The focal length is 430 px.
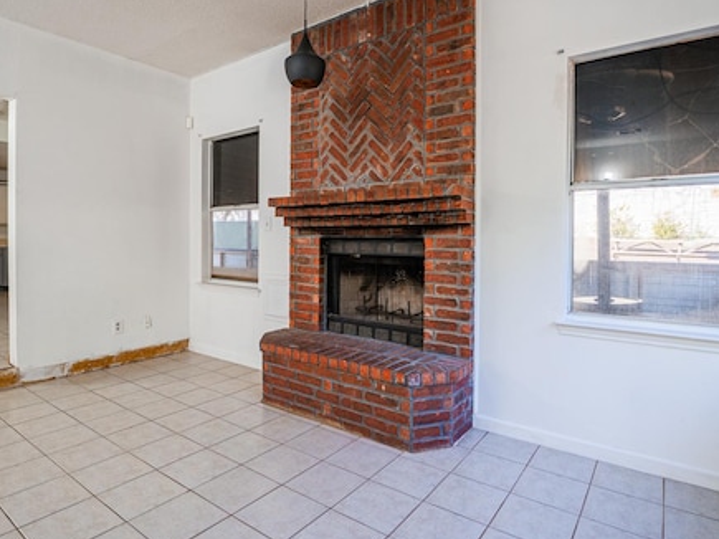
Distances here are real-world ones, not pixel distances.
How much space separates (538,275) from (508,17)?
1.64 metres

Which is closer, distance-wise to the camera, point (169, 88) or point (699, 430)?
point (699, 430)

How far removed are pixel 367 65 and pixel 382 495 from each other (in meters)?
2.81

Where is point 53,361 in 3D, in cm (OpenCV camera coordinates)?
(-270, 80, 388)

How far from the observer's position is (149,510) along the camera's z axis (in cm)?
208

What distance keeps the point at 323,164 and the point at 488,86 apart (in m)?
1.37

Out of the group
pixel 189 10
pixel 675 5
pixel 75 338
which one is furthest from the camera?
pixel 75 338

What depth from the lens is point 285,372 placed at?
10.5ft

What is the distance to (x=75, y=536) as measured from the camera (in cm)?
189

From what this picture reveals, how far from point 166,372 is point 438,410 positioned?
8.75 ft

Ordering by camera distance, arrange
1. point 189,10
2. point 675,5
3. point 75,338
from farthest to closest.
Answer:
1. point 75,338
2. point 189,10
3. point 675,5

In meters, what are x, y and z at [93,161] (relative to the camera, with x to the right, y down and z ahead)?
(-2.51, -1.03, 4.00)

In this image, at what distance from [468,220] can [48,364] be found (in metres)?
3.77

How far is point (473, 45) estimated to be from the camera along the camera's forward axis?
8.90 feet

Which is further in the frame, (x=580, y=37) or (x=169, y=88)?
(x=169, y=88)

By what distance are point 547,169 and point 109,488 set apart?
9.67ft

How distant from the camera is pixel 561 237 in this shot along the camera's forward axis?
2566 mm

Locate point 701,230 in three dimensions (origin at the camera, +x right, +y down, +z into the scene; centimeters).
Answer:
(178, -21, 226)

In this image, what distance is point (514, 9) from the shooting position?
2626 mm

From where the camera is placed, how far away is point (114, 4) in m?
3.10

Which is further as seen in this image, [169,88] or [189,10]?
[169,88]

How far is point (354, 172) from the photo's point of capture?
10.7 feet

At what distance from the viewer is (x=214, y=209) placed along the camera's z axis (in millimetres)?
4677
